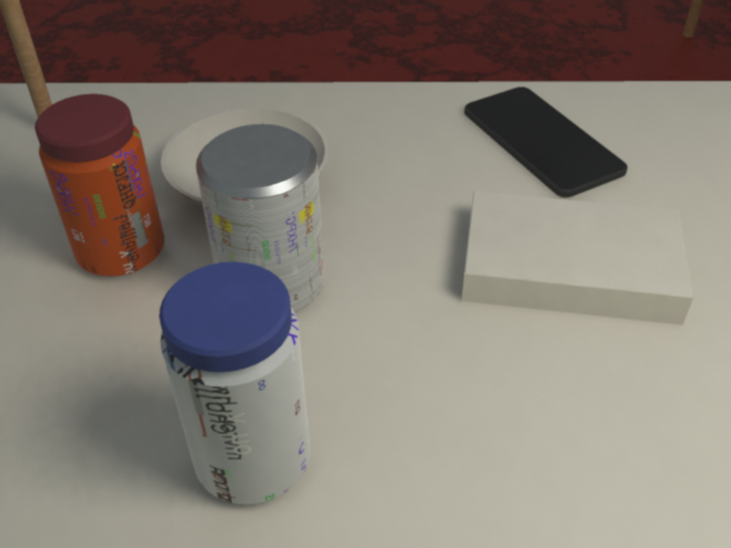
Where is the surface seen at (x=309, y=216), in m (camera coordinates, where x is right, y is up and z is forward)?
(-0.035, 0.036, 0.509)

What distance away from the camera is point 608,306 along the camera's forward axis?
0.544 metres

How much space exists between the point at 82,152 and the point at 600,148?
1.328 ft

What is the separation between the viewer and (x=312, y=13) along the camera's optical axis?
2.356m

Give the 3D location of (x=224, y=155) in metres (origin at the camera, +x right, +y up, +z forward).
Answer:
(-0.086, 0.072, 0.500)

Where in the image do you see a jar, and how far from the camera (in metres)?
(100, 184), 0.522 metres

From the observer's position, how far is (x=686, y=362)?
52.3cm

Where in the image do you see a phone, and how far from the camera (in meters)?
(545, 142), 0.682 meters

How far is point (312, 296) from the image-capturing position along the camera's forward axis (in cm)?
55.5

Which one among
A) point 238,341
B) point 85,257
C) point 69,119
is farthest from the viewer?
point 85,257

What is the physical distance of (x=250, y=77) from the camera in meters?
2.108

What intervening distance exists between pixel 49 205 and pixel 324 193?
0.214 metres

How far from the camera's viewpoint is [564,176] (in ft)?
2.126

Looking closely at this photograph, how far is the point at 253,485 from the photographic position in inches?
17.08

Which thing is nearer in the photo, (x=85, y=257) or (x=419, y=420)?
(x=419, y=420)

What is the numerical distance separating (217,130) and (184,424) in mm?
326

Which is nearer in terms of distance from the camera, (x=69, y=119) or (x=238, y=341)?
(x=238, y=341)

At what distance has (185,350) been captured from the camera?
367mm

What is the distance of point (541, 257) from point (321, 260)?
148mm
